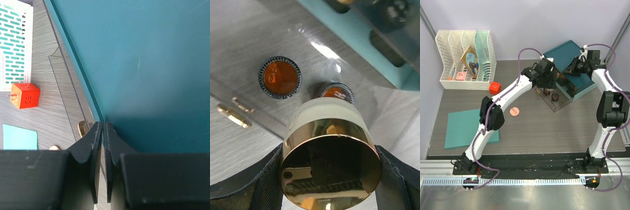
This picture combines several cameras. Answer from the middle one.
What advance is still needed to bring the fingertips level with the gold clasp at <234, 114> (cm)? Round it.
7 centimetres
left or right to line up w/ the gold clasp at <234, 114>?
left
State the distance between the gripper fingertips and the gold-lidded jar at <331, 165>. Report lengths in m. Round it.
0.04 metres
